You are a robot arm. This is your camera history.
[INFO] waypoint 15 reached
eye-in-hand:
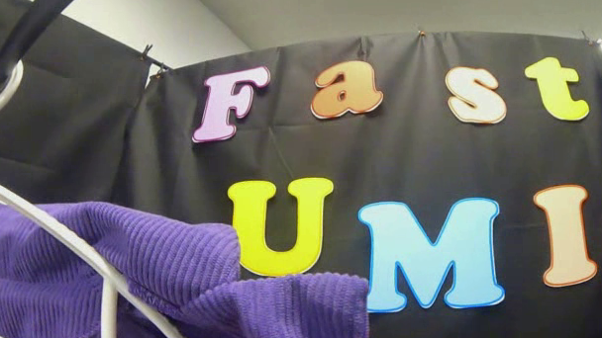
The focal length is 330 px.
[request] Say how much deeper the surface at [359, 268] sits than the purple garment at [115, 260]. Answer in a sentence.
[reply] The surface at [359, 268] is farther from the camera than the purple garment at [115, 260] by 657 mm.
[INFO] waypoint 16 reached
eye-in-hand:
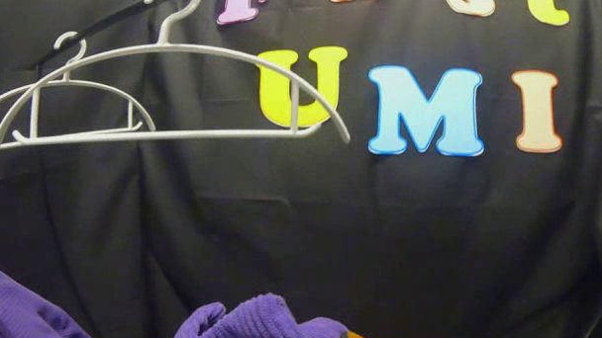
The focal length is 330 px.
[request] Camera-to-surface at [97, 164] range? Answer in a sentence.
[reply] From where the picture was taken, the surface at [97, 164] is about 1014 mm away.
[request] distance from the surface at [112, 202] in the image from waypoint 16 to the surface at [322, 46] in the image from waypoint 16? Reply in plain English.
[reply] Straight-line distance, the surface at [112, 202] in the image from waypoint 16 to the surface at [322, 46] in the image from waypoint 16: 1010 mm.
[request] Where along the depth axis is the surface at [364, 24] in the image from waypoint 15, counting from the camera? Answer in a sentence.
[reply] The distance between the camera and the surface at [364, 24] in the image from waypoint 15 comes out to 2740 mm.
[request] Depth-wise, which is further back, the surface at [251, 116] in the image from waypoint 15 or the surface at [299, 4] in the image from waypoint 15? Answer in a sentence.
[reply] Of the surface at [251, 116] in the image from waypoint 15 and the surface at [299, 4] in the image from waypoint 15, the one with the larger depth is the surface at [299, 4] in the image from waypoint 15.
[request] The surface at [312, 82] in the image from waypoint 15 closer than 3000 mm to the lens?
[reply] yes
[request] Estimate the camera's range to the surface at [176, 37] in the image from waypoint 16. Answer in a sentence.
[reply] The distance between the camera and the surface at [176, 37] in the image from waypoint 16 comes out to 1207 mm.
